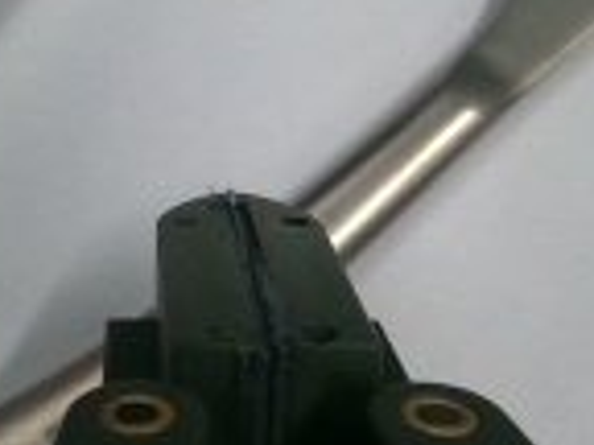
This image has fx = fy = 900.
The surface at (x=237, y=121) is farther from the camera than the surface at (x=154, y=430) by 66 millimeters.
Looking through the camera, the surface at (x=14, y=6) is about 134 millimeters away.
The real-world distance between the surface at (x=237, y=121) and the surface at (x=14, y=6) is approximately 39 millimeters.
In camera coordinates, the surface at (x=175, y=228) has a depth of 93 millimeters.
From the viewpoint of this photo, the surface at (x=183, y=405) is 71 millimeters away.
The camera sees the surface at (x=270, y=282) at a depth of 85 millimeters.
